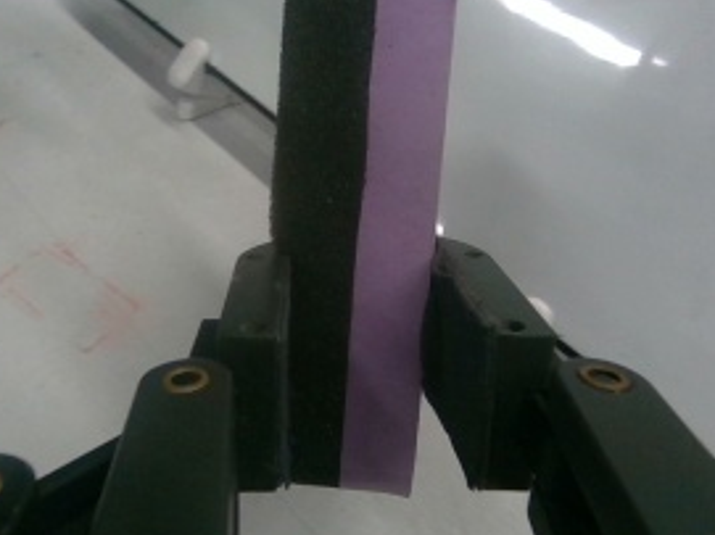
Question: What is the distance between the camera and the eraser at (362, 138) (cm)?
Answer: 8.3

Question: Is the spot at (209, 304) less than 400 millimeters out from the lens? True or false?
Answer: True.

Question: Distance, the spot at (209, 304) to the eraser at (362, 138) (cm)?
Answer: 12.7

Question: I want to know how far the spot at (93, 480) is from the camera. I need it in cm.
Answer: 6.4

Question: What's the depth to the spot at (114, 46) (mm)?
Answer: 277

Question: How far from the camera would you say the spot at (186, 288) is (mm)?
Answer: 197

